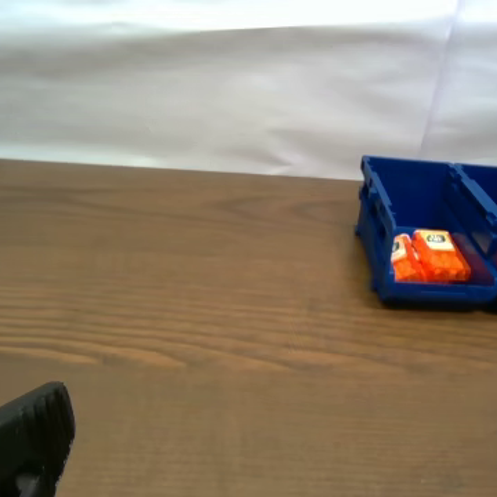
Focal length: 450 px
For a grab at the centre of this view, which way should the robot correct to get the orange box @ (446, 268), left or right?
[A] right
[B] left
[A] right
After a horizontal flip (left swapped with right), which half of the image would the orange box @ (446, 268) be in, left or right?
[A] right
[B] left
[B] left
